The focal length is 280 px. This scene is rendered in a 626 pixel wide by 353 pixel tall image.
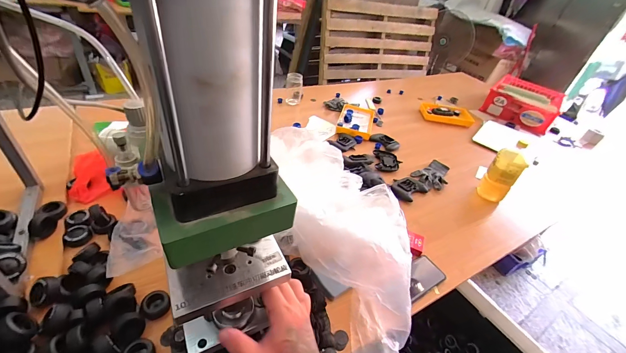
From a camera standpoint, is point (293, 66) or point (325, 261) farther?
point (293, 66)

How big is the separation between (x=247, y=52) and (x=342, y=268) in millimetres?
418

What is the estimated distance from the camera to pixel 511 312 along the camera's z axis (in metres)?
1.416

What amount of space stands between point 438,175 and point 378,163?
22.2cm

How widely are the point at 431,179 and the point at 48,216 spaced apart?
3.475 ft

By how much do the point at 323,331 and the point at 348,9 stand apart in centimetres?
229.0

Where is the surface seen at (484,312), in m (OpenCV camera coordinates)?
(0.620, 0.492, 1.010)

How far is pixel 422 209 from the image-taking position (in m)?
0.983

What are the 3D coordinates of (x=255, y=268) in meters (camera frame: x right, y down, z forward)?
(-0.074, 0.117, 0.357)

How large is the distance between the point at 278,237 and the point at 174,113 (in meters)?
0.490

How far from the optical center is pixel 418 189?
3.118ft

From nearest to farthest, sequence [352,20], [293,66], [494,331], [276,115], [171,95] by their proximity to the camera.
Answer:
[171,95], [494,331], [276,115], [352,20], [293,66]

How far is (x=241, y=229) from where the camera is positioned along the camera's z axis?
0.254m

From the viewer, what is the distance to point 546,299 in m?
1.505

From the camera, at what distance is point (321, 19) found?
87.87 inches

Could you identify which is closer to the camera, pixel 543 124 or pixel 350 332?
pixel 350 332

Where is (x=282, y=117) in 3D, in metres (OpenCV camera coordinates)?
(-0.150, -0.285, 1.359)

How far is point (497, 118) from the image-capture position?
156.2cm

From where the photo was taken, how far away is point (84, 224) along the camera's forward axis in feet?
2.124

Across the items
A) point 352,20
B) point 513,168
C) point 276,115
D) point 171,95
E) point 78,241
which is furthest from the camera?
point 352,20

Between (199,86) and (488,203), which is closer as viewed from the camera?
(199,86)

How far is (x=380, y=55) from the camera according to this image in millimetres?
2483

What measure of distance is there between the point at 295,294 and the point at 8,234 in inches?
25.00
